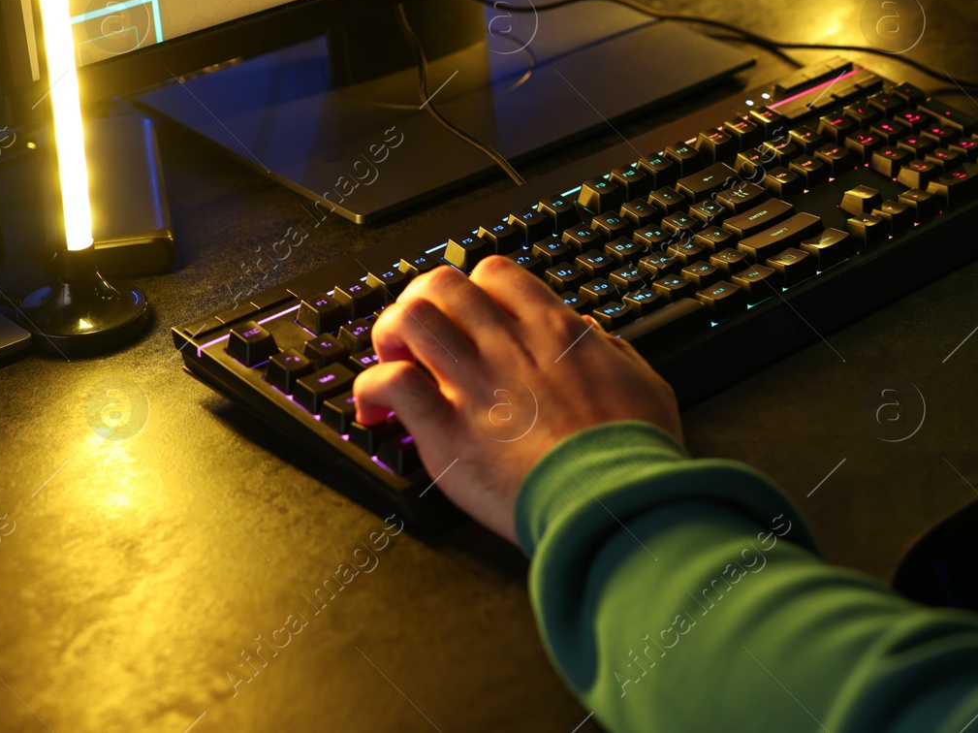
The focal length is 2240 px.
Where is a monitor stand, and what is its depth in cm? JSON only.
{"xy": [471, 79], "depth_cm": 120.3}
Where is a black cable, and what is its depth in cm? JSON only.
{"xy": [761, 42], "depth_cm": 125.1}
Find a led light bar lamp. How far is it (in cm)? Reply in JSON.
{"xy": [75, 262], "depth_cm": 99.9}
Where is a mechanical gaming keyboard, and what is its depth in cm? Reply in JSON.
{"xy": [662, 254], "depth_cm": 99.7}
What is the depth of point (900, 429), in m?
0.940
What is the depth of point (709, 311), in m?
0.965
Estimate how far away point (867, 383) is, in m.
0.967
